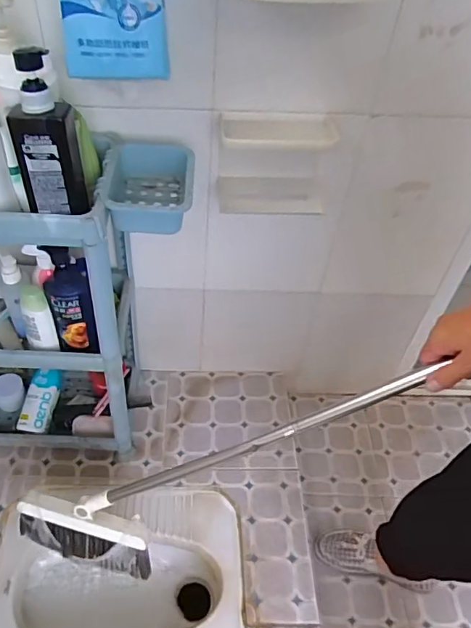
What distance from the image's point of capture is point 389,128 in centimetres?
84.1

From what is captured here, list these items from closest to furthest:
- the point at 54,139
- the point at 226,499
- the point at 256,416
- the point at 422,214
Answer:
the point at 54,139
the point at 422,214
the point at 226,499
the point at 256,416

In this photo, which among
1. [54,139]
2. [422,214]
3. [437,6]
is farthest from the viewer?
[422,214]

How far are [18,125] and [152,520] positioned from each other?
2.620 ft

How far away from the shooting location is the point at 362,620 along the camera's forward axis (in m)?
1.04

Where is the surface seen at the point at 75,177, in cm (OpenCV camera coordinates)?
(-22.0, -18.8, 67.8)

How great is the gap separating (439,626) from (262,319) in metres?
0.72

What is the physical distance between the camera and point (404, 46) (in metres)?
0.74

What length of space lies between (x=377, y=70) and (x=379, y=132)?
0.10m

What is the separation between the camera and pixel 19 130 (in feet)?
1.95

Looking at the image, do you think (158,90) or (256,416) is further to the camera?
(256,416)

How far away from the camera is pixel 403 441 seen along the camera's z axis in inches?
52.12

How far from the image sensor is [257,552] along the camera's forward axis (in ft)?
3.31

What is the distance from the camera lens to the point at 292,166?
87.4cm

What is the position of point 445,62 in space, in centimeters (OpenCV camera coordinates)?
(30.7, -37.1, 76.8)

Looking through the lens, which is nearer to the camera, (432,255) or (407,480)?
(432,255)

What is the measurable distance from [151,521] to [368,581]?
47.8 cm

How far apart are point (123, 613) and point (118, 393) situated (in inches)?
19.33

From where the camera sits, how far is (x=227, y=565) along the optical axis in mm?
995

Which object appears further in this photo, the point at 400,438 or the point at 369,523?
the point at 400,438

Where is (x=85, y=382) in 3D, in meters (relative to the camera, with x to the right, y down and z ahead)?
(-0.380, 0.174, 1.244)

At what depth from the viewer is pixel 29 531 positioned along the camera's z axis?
32.81 inches

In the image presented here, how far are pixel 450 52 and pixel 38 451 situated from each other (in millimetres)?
1092
